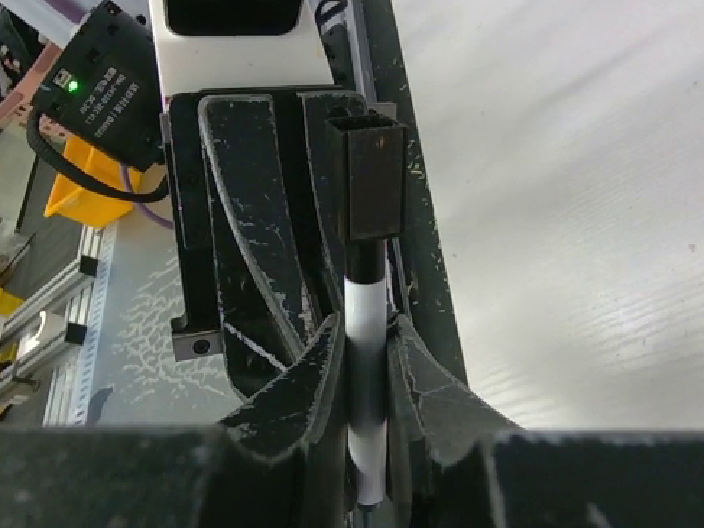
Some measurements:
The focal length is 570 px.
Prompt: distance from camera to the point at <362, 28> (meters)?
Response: About 0.592 meters from the camera.

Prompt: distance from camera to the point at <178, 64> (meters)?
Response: The point at <178, 64> sits about 0.179 meters away.

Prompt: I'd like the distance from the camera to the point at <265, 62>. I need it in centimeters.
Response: It's about 18.5 centimeters away.

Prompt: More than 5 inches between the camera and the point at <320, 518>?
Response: nope

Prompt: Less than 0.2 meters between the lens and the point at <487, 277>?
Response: nope

